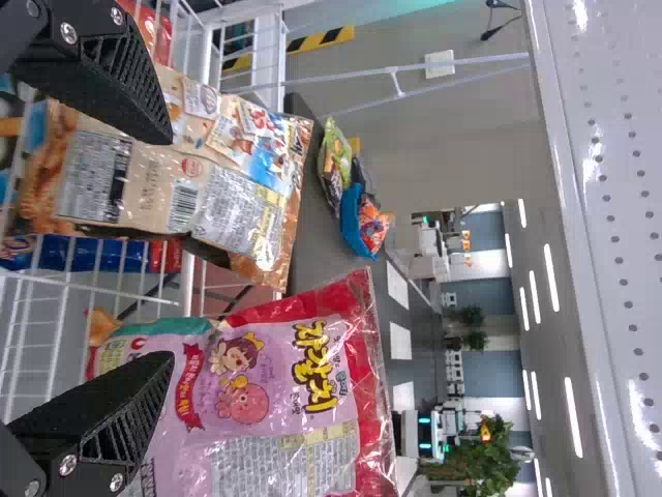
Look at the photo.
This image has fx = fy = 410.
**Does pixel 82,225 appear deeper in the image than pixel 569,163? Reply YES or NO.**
NO

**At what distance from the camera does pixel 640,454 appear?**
26.0cm.

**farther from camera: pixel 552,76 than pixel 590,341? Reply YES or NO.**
YES

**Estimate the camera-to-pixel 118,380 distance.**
About 13.5cm from the camera.

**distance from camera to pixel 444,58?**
Roughly 169.4cm.

